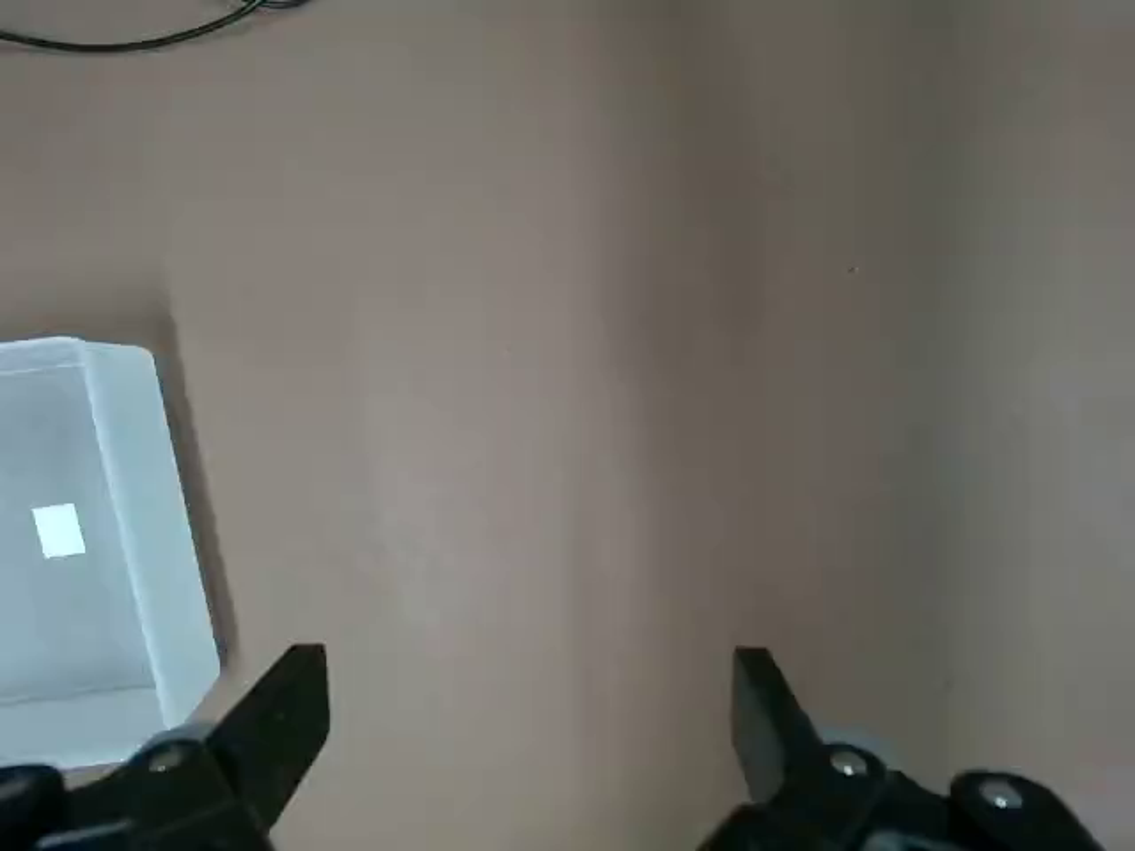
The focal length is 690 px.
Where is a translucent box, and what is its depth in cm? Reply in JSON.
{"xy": [109, 660], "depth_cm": 60.7}
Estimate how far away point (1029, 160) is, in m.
0.575
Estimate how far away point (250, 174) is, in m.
0.560
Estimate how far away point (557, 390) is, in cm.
59.1
